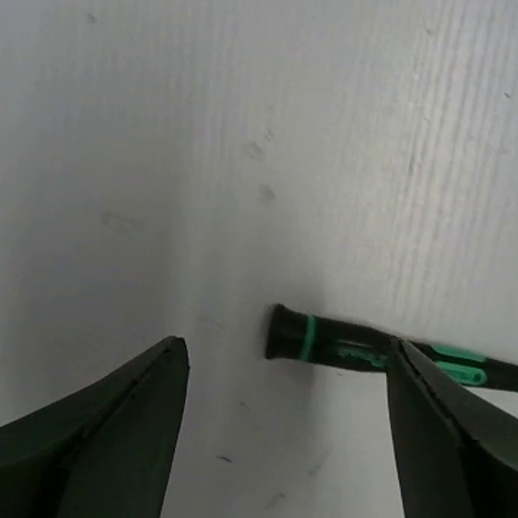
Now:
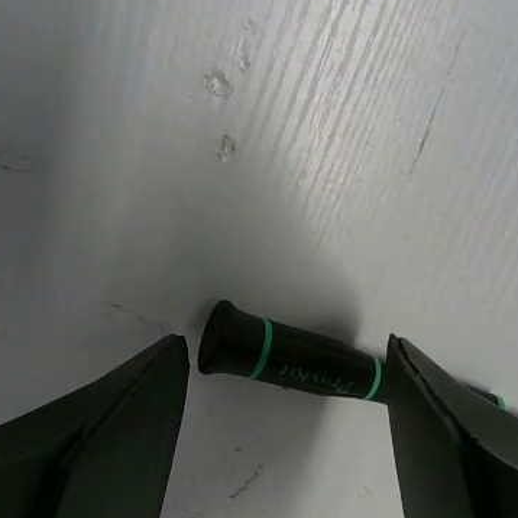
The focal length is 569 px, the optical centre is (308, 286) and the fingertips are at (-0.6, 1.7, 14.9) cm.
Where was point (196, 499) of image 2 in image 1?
[279, 477]
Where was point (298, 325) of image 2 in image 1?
[341, 321]
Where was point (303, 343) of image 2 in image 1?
[342, 330]
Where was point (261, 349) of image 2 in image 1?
[304, 340]
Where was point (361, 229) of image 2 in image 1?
[376, 239]
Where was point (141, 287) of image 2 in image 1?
[218, 300]
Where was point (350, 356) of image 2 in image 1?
[386, 341]
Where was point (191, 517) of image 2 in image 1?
[279, 493]
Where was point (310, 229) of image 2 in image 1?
[336, 244]
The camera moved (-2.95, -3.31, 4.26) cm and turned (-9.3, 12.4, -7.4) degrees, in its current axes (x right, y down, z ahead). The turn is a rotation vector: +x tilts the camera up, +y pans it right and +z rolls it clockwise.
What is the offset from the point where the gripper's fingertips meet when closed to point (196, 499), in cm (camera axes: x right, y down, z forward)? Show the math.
In image 1: (279, 477)
Lens distortion: small
Corrected for the turn = (279, 477) rotated by (9.3, -12.4, 7.4) degrees = (137, 371)
Disparity in y = 371 − 499 = -128 px
Pixels from centre = 371 − 286 = 85 px
Depth = (focal length × move down − pixels from centre × move ahead) ÷ disparity = (569 × (-3.31) − 85 × 4.26) ÷ (-128) = (-1883.39 − 362.1) ÷ (-128) = -2245.49 ÷ (-128) = 17.5 cm
Right of the camera = (x − centre x) × depth ÷ focal length = (196 − 308) × 17.5 ÷ 569 = -3.4 cm
Down from the camera = (y − centre y) × depth ÷ focal length = (499 − 286) × 17.5 ÷ 569 = 6.6 cm
Offset = (right, down, depth) − fingertips = (-3.4, 6.6, 17.5) − (-0.6, 1.7, 14.9) = (-2.8, 4.9, 2.6) cm
Between the fingers? no
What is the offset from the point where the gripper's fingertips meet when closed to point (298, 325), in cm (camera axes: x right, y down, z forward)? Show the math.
In image 1: (341, 321)
Lens distortion: small
Corrected for the turn = (341, 321) rotated by (9.3, -12.4, 7.4) degrees = (218, 224)
Disparity in y = 224 − 325 = -101 px
Pixels from centre = 224 − 286 = -62 px
Depth = (focal length × move down − pixels from centre × move ahead) ÷ disparity = (569 × (-3.31) − (-62) × 4.26) ÷ (-101) = (-1883.39 − (-264.12)) ÷ (-101) = -1619.27 ÷ (-101) = 16.0 cm
Right of the camera = (x − centre x) × depth ÷ focal length = (298 − 308) × 16.0 ÷ 569 = -0.3 cm
Down from the camera = (y − centre y) × depth ÷ focal length = (325 − 286) × 16.0 ÷ 569 = 1.1 cm
Offset = (right, down, depth) − fingertips = (-0.3, 1.1, 16.0) − (-0.6, 1.7, 14.9) = (0.3, -0.6, 1.1) cm
Between the fingers? maybe
